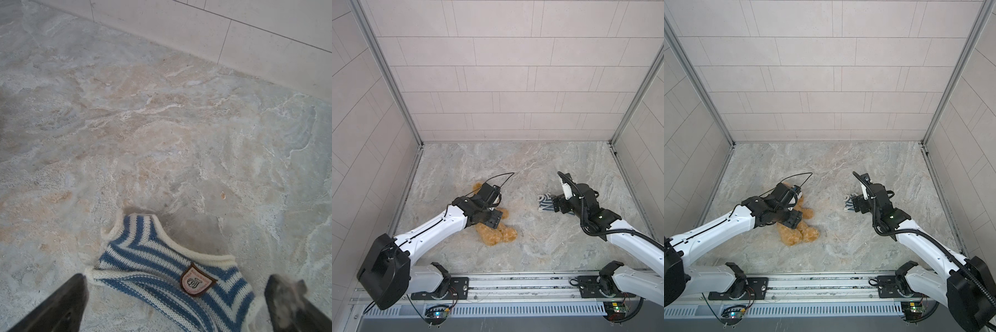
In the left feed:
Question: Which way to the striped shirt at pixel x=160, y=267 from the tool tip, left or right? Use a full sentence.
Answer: For alignment with the striped shirt at pixel x=160, y=267, the direction of travel is left.

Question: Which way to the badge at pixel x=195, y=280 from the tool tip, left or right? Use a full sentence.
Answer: For alignment with the badge at pixel x=195, y=280, the direction of travel is right.

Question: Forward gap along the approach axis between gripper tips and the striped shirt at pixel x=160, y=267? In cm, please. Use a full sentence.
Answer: Measured along the approach axis, the fingertips are short of the striped shirt at pixel x=160, y=267 by 9.1 centimetres.

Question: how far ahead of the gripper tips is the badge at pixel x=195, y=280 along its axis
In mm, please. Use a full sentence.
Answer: Looking down the gripper's axis, the fingertips are behind the badge at pixel x=195, y=280 by 79 millimetres.

